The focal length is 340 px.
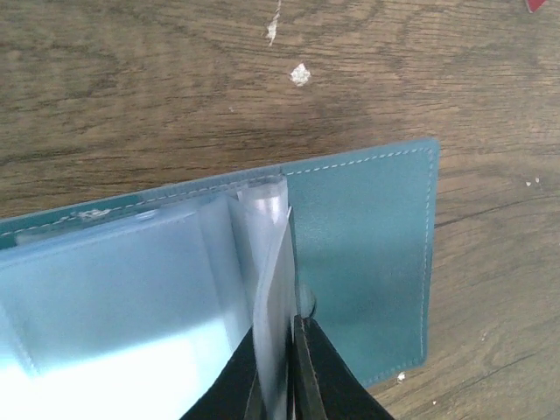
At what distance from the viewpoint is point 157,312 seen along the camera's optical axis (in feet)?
0.351

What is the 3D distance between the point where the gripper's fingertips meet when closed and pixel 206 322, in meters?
0.031

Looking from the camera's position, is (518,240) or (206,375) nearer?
(206,375)

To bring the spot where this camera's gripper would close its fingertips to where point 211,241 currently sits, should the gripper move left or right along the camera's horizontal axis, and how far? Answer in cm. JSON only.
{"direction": "left", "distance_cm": 2.4}

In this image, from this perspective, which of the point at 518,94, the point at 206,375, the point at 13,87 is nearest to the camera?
the point at 13,87

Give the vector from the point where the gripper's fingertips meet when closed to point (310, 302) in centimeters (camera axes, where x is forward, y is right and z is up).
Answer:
(2.7, 0.9, 0.3)

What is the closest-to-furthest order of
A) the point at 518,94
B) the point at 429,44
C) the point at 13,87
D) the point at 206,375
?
the point at 13,87
the point at 206,375
the point at 429,44
the point at 518,94

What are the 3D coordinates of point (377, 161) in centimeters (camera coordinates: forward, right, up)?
(12.6, 3.5, 1.9)

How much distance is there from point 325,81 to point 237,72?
0.114 ft

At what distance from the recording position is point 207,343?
0.375 ft

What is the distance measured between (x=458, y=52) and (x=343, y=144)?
7.5cm

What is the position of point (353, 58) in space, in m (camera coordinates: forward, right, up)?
(0.133, 0.027, 0.060)

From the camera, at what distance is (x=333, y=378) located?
6.1 cm

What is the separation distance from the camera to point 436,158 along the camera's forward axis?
0.493ft

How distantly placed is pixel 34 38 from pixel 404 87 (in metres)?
0.131

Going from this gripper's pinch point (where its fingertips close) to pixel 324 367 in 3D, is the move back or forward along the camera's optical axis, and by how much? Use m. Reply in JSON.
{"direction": "back", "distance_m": 0.031}

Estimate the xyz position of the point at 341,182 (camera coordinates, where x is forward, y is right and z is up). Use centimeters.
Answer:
(12.1, 2.0, 1.1)

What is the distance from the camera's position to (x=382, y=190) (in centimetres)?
12.9

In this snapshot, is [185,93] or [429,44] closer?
[185,93]

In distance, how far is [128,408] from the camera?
0.110m

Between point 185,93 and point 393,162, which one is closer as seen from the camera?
point 185,93

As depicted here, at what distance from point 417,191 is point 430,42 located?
0.067m

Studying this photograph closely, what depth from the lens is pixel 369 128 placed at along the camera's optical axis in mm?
141

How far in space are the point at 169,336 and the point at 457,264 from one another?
145 mm

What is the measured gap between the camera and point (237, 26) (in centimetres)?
11.3

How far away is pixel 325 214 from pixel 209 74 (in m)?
0.060

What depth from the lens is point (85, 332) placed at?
0.100 metres
